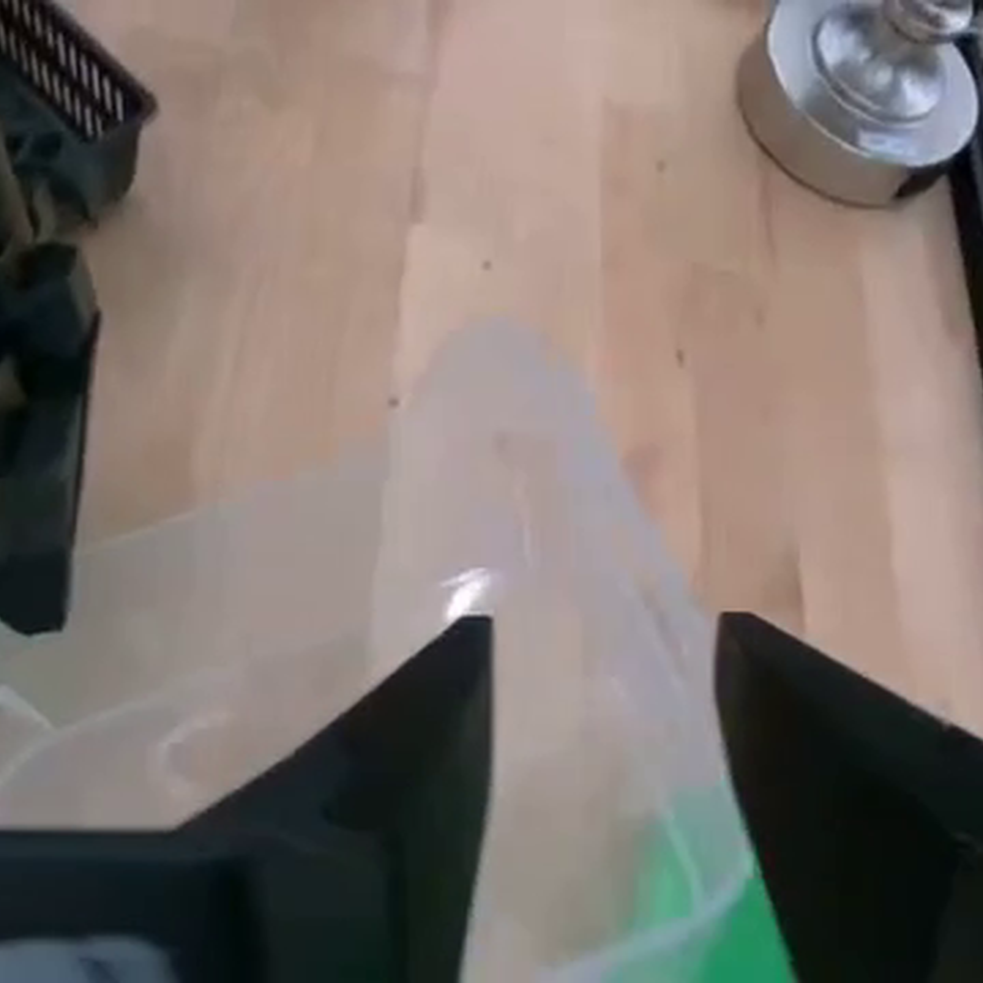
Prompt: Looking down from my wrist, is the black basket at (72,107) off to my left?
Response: Yes.

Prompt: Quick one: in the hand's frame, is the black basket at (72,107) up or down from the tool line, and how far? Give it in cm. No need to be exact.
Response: Up 8 cm.

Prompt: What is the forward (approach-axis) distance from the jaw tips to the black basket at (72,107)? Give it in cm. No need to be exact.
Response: 28 cm.

